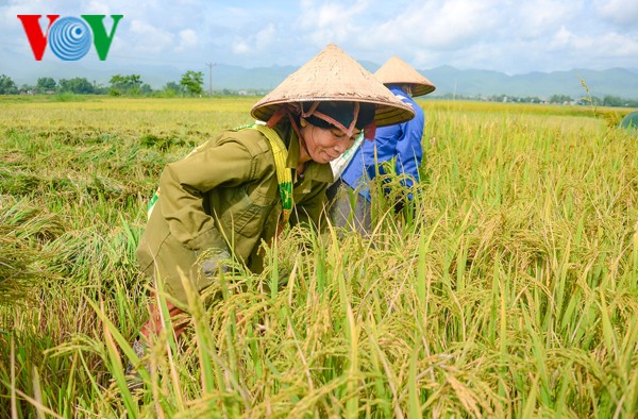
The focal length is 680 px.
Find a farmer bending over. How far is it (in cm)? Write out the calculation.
Pixel: (257, 176)
Edge pixels: (130, 367), (369, 73)
Size in the image = √((369 - 130)² + (367 - 73)²) = 379 px
Physical size ≈ 106.8 cm
Depth = focal length · physical size / size in the image = 680 · 106.8 / 379 = 191.6 cm
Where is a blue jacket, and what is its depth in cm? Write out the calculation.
Pixel: (388, 150)
Edge pixels: (354, 188), (422, 110)
Size in the image = √((422 - 354)² + (188 - 110)²) = 103 px
Physical size ≈ 45.5 cm
Depth = focal length · physical size / size in the image = 680 · 45.5 / 103 = 300.4 cm
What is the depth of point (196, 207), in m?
1.82
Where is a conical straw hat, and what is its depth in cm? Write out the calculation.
Pixel: (334, 88)
Edge pixels: (255, 103), (410, 107)
Size in the image = √((410 - 255)² + (107 - 103)²) = 155 px
Physical size ≈ 43.3 cm
Depth = focal length · physical size / size in the image = 680 · 43.3 / 155 = 190.0 cm
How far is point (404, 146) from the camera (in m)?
3.01
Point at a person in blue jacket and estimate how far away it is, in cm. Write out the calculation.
Pixel: (381, 150)
Edge pixels: (347, 224), (419, 73)
Size in the image = √((419 - 347)² + (224 - 73)²) = 167 px
Physical size ≈ 72.5 cm
Depth = focal length · physical size / size in the image = 680 · 72.5 / 167 = 295.2 cm
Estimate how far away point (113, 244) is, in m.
2.50
